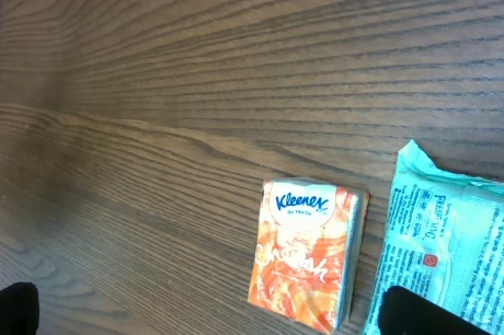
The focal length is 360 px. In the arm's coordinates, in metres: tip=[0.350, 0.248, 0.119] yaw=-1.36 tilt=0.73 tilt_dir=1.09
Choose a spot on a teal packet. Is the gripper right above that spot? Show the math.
Teal packet: pixel (473, 252)
Where the gripper would land: (326, 244)
Gap right in the image: about 0.059 m
Gap up in the image: about 0.004 m
Image right, in the arm's axes = (cos(yaw), sin(yaw)) = (cos(-1.36), sin(-1.36)) = (0.209, -0.978)
Image up, in the arm's axes = (-sin(yaw), cos(yaw)) = (0.978, 0.209)
Move = gap right * image right + gap up * image up = 0.059 * (0.209, -0.978) + 0.004 * (0.978, 0.209) = (0.016, -0.057) m
New position = tip + move = (0.350, 0.248) + (0.016, -0.057) = (0.366, 0.191) m
Distance to move = sqrt(0.016^2 + (-0.057)^2) = 0.059 m
Lined up (within 0.02 m)? 0.059 >= 0.02, so no
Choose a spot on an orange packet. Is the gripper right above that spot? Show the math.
Orange packet: pixel (313, 210)
Where the gripper would land: (326, 244)
Gap right in the image: about -0.007 m
Gap up in the image: about 0.017 m
Image right, in the arm's axes = (cos(yaw), sin(yaw)) = (cos(-1.36), sin(-1.36)) = (0.209, -0.978)
Image up, in the arm's axes = (-sin(yaw), cos(yaw)) = (0.978, 0.209)
Move = gap right * image right + gap up * image up = -0.007 * (0.209, -0.978) + 0.017 * (0.978, 0.209) = (0.015, 0.010) m
New position = tip + move = (0.350, 0.248) + (0.015, 0.010) = (0.365, 0.258) m
Distance to move = sqrt(0.015^2 + 0.010^2) = 0.018 m
Lined up (within 0.02 m)? 0.018 < 0.02, so yes
